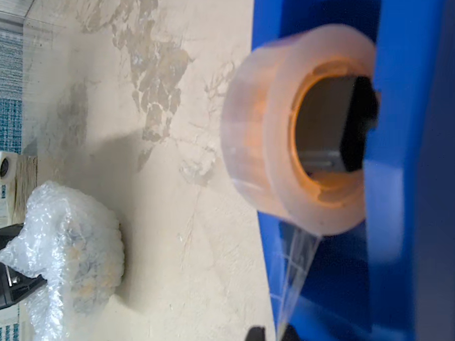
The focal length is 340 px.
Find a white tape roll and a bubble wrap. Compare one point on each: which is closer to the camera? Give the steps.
White tape roll: pixel (321, 201), depth: about 8.3 cm
Bubble wrap: pixel (66, 247), depth: about 25.0 cm
Depths: 8.3 < 25.0
Closer: white tape roll
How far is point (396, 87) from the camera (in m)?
0.071
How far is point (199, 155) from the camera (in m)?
0.242
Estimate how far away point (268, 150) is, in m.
0.078
